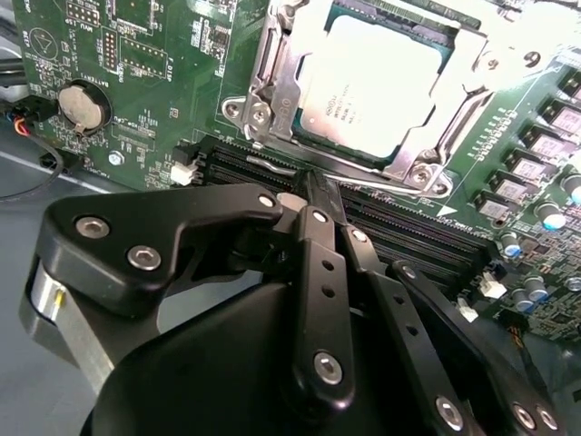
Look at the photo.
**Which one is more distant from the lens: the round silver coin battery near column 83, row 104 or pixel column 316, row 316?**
The round silver coin battery near column 83, row 104

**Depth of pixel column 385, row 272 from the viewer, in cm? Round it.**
12 centimetres

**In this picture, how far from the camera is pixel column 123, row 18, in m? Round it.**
0.14 metres

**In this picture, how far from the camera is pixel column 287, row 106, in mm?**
139 millimetres

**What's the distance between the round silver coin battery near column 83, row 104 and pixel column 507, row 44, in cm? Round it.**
17 centimetres

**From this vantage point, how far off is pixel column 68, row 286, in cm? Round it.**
7 centimetres

